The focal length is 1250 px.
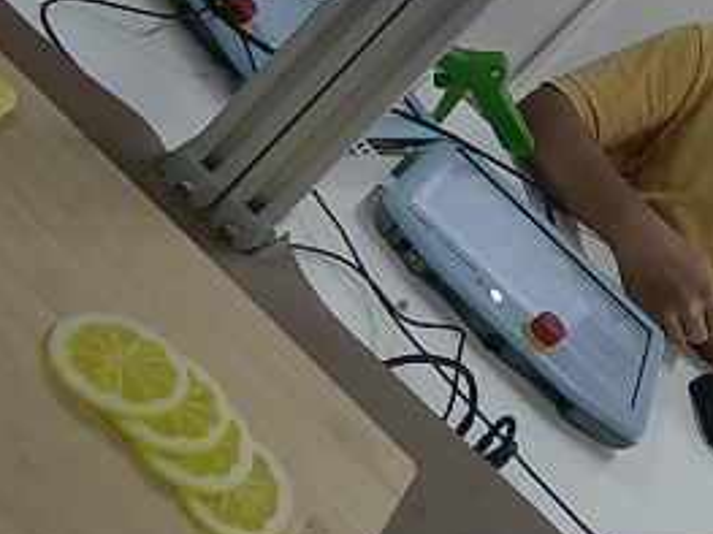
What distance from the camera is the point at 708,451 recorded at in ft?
3.884

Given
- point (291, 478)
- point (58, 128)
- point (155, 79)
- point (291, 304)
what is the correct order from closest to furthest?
point (291, 478), point (58, 128), point (291, 304), point (155, 79)

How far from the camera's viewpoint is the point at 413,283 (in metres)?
1.015

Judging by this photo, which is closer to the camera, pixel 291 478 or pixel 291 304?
pixel 291 478

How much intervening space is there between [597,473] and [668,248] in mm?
311

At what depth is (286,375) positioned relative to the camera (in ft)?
2.039

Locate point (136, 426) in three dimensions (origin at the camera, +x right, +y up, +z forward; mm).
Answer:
(-85, -62, 524)

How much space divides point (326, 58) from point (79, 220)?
0.140 m

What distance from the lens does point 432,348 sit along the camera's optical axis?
96.7 centimetres

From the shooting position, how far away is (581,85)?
143.6 cm

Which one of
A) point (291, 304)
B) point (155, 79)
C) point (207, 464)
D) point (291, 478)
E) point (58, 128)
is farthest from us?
point (155, 79)

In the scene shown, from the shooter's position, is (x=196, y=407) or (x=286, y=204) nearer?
(x=196, y=407)

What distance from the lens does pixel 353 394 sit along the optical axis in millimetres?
674

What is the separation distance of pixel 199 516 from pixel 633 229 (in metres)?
0.813

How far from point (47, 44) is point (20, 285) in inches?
7.76

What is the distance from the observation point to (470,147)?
119.3 centimetres

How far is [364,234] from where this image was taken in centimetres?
101.4

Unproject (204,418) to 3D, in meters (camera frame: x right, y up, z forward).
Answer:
(-0.061, -0.062, 0.546)

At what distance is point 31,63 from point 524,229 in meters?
0.588

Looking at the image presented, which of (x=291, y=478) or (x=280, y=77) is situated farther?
(x=280, y=77)

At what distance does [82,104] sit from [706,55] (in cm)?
97.2

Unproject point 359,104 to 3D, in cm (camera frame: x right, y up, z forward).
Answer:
(0.1, 8.2, 63.6)

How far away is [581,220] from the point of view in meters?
1.295
